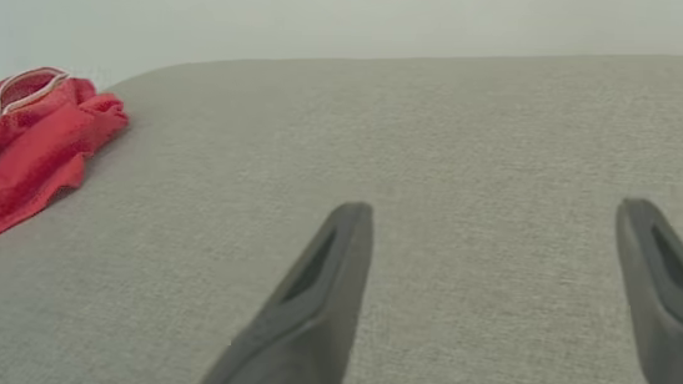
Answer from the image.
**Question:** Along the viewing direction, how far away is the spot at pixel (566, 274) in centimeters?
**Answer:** 23.1

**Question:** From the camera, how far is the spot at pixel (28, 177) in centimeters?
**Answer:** 45.8

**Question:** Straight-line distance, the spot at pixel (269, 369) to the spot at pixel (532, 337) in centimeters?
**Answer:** 15.8

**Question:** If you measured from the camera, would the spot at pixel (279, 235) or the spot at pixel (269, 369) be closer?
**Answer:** spot at pixel (269, 369)

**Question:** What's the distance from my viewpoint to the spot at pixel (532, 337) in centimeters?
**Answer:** 21.4

